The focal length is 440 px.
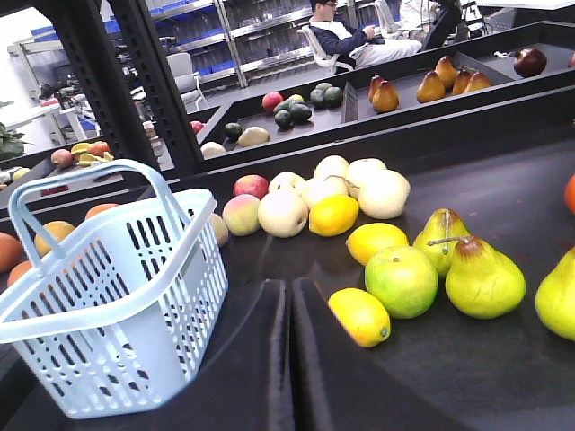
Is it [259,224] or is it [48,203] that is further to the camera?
[48,203]

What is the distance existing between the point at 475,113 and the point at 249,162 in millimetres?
511

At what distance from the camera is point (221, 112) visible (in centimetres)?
161.9

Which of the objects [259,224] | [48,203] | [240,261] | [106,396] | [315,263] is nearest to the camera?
[106,396]

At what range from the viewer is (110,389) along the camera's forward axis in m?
0.462

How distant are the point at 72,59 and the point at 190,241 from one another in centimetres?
64.1

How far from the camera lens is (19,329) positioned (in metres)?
0.413

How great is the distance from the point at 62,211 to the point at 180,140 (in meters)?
0.344

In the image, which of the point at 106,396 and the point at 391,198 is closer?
the point at 106,396

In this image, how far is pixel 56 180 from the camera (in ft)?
1.784

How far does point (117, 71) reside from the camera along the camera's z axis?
1.006 meters

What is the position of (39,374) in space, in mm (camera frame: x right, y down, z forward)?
(-250, 176, 457)

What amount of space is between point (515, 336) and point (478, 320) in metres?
0.041

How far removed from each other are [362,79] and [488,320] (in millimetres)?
1332

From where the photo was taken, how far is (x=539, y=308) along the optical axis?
42.9cm

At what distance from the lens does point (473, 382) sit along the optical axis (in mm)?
410

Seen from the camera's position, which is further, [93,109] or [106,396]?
[93,109]

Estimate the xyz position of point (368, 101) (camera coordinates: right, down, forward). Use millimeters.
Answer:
(278, -334, 1479)

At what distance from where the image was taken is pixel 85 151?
181.1 centimetres

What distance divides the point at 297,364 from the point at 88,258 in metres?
0.593

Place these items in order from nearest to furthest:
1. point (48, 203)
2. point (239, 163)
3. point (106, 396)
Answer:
1. point (106, 396)
2. point (239, 163)
3. point (48, 203)

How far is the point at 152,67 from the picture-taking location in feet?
3.070

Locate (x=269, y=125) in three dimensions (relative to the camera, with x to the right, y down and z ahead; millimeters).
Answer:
(-52, -264, 1537)
